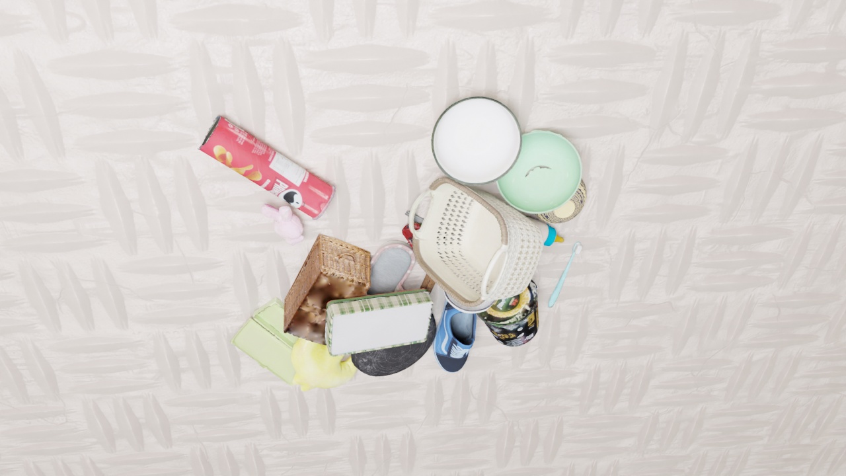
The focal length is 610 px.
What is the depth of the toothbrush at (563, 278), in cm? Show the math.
Opposite edges: (579, 242), (550, 307)
Real span across the line of sight ≈ 15.5 cm
Apparent span = sqrt((579 - 550)^2 + (307 - 242)^2) = 71 px
Distance from the camera = focal length * real span / apparent span = 610 * 15.5 / 71 = 133.2 cm
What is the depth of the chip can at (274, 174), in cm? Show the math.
Opposite edges: (208, 131), (328, 204)
Real span across the line of sight ≈ 24.6 cm
Apparent span = sqrt((328 - 208)^2 + (204 - 131)^2) = 140 px
Distance from the camera = focal length * real span / apparent span = 610 * 24.6 / 140 = 107.2 cm
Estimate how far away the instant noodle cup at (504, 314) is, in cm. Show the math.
Opposite edges: (480, 318), (537, 285)
Real span across the line of sight ≈ 13.8 cm
Apparent span = sqrt((537 - 480)^2 + (318 - 285)^2) = 66 px
Distance from the camera = focal length * real span / apparent span = 610 * 13.8 / 66 = 127.5 cm
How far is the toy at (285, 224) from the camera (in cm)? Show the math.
Opposite edges: (266, 204), (294, 243)
Real span across the line of sight ≈ 9.0 cm
Apparent span = sqrt((294 - 266)^2 + (243 - 204)^2) = 48 px
Distance from the camera = focal length * real span / apparent span = 610 * 9.0 / 48 = 114.4 cm
